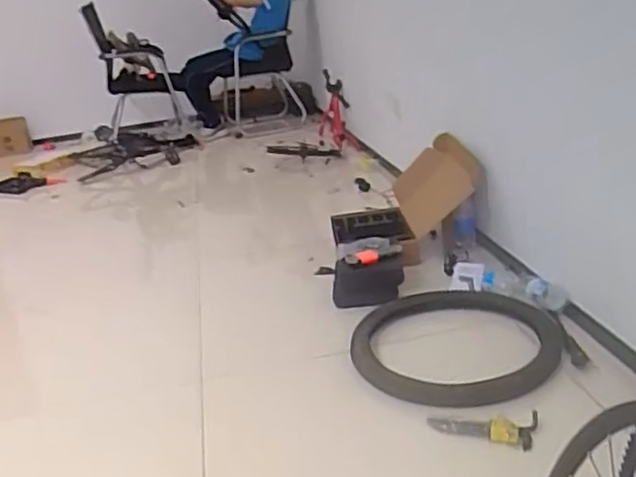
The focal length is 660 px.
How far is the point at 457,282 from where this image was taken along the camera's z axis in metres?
1.828

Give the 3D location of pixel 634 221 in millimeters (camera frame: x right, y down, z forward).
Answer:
(1146, -61, 2382)

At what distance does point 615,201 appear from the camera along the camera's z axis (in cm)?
240.5

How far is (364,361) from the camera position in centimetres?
155.4

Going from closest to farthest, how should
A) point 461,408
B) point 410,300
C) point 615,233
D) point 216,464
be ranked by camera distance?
point 461,408 → point 216,464 → point 410,300 → point 615,233

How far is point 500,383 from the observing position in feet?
4.544

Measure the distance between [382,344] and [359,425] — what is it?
0.927 feet

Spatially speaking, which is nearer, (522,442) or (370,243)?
(522,442)

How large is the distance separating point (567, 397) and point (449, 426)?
240mm

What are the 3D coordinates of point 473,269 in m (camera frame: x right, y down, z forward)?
(0.427, 0.084, 1.806)

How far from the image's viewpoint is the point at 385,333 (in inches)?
66.66

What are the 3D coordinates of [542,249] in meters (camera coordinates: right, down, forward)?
(0.930, 0.044, 2.729)

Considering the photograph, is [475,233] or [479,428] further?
[475,233]

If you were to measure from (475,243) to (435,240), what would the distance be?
19.8cm

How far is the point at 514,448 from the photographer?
1234 millimetres

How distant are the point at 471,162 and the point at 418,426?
3.549 feet

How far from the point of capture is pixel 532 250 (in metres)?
2.729

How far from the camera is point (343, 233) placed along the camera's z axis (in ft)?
7.615

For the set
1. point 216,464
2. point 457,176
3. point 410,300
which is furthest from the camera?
point 457,176

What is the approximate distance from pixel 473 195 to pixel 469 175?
0.069m

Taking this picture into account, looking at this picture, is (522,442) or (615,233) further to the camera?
(615,233)

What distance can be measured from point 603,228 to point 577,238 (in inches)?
4.04

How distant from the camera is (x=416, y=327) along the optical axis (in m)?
1.700
